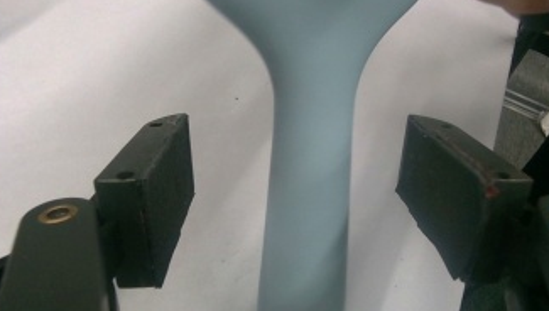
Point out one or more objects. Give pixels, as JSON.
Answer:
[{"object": "brush handle", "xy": [304, 217]}]

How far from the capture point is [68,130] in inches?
7.06

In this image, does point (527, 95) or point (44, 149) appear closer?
point (44, 149)

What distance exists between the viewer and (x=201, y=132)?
7.41 inches

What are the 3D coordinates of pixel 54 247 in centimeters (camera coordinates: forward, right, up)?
(6.2, -3.8, -1.6)

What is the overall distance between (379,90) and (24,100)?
0.631 ft

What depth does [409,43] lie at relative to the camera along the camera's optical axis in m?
0.248

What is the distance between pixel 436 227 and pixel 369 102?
0.134 m

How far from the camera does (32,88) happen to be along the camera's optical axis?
0.189m

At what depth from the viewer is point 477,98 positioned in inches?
9.02

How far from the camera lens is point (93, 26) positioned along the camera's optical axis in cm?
21.7

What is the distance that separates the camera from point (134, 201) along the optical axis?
0.074 metres

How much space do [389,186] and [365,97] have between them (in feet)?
0.193

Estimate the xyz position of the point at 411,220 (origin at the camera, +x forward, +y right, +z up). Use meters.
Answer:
(0.178, 0.067, -0.032)

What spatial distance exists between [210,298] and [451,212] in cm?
10.2

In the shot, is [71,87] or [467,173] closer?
[467,173]

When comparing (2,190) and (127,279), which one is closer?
(127,279)

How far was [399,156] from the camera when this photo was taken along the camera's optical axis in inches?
7.76
